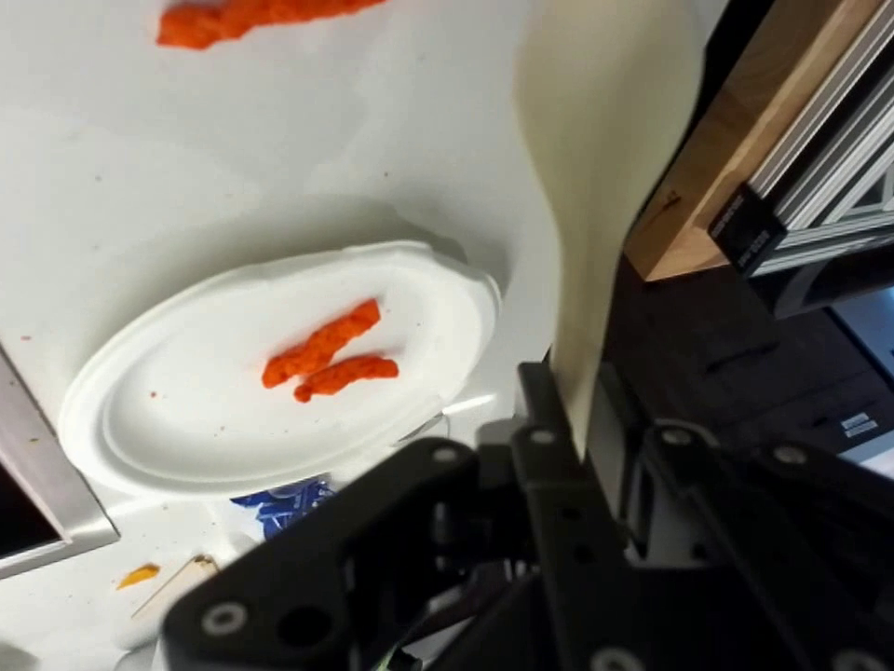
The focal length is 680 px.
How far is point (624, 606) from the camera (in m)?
0.077
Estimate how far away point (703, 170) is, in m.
0.358
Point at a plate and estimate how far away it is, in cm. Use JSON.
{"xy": [196, 438], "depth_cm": 25.3}
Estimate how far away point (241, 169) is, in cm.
16.5
